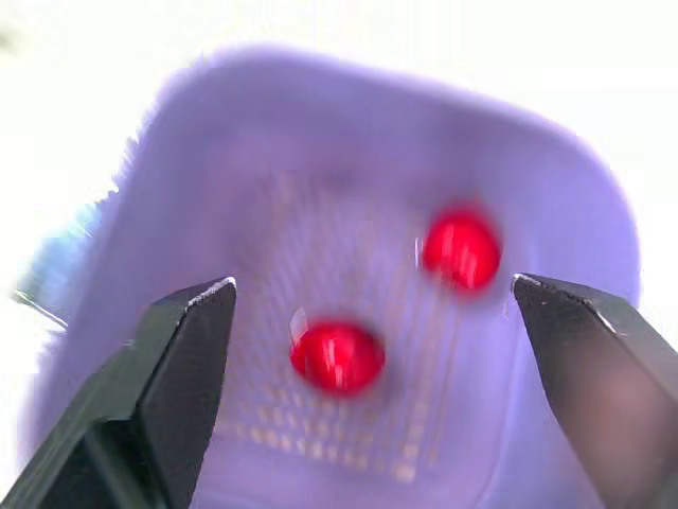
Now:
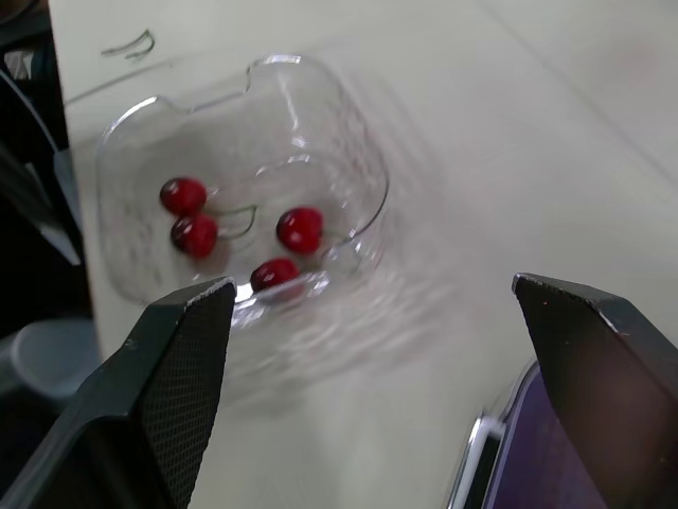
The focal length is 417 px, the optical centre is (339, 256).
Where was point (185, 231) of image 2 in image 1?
out of view
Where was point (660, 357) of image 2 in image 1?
on the gripper
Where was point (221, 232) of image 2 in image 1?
out of view
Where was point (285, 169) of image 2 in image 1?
out of view
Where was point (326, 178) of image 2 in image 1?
out of view
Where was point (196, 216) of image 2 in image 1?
out of view
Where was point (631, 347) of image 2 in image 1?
on the gripper
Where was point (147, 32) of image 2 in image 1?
out of view
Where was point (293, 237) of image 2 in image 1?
out of view
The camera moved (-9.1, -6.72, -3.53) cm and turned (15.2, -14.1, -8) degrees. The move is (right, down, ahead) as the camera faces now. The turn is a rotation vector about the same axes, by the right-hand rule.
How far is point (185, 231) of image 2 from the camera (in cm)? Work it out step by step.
Same point in image 1: out of view, so can't triangulate
Depth by eye: about 27.3 cm
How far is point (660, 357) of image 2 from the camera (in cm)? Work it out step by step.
Same point in image 1: it moves with the camera, so can't triangulate
Depth by eye: about 6.3 cm
